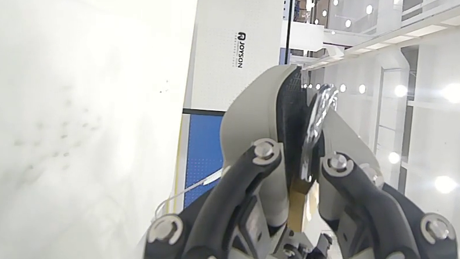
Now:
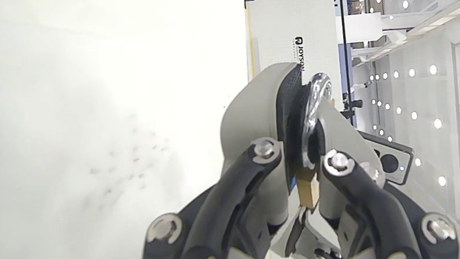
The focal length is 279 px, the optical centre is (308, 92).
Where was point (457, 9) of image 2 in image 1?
[392, 38]
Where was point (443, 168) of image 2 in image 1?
hidden
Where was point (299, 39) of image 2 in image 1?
[242, 35]
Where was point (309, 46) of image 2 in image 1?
[251, 43]
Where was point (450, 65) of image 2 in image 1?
[377, 88]
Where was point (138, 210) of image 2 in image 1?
[57, 192]
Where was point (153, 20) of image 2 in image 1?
out of view
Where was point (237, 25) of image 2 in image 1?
[189, 9]
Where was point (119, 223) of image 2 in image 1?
[36, 205]
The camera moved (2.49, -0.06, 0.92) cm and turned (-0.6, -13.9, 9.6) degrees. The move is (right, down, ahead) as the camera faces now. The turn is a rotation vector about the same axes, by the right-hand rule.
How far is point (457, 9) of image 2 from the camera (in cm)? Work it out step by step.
Match in image 1: (392, 38)
Lens distortion: small
Corrected for the turn = (392, 38) rotated by (0.6, 13.9, -9.6) degrees = (461, 8)
Disparity in x = 461 − 457 = 4 px, too small to triangulate
Depth ≈ 499.6 cm
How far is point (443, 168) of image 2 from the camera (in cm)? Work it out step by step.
Match in image 1: hidden, so can't triangulate
Depth ≈ 629.4 cm
